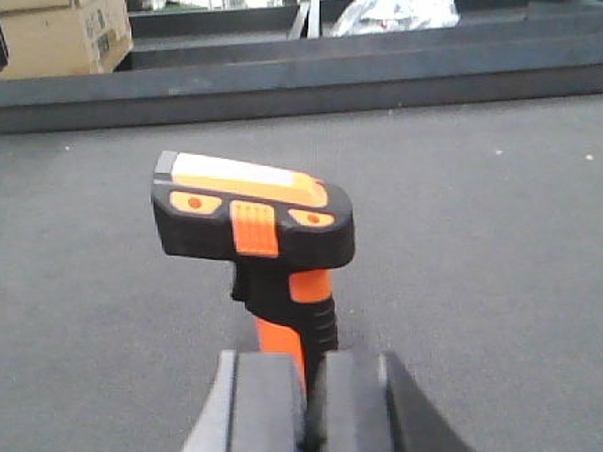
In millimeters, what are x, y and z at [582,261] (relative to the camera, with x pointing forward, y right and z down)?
(562, 232, 30)

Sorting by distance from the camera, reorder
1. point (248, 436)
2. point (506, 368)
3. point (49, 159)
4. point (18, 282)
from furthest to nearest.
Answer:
point (49, 159), point (18, 282), point (506, 368), point (248, 436)

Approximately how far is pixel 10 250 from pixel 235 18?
126.4 centimetres

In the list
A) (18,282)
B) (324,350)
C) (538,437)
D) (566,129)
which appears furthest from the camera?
(566,129)

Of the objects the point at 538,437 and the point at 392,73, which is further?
the point at 392,73

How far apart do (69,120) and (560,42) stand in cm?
67.0

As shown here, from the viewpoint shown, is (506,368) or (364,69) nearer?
(506,368)

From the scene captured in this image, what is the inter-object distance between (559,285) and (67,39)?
2.427 ft

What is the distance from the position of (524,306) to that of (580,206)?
0.178 m

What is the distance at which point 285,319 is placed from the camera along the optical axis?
14.46 inches

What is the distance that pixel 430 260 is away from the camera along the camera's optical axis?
586mm

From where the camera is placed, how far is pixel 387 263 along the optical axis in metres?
0.588

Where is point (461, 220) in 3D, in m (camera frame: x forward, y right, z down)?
(0.643, 0.151, -0.005)

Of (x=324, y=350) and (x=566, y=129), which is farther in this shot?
(x=566, y=129)

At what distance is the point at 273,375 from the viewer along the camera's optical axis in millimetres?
103

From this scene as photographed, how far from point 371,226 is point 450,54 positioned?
0.353m

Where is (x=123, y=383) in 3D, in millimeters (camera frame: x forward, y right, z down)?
(485, -125, 111)

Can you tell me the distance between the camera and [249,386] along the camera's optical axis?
0.330ft

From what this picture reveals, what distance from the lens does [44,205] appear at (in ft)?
2.506

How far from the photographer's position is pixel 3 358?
0.524 metres

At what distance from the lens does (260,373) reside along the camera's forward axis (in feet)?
0.340

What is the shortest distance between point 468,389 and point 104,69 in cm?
80.7

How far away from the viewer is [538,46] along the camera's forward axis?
2.879ft
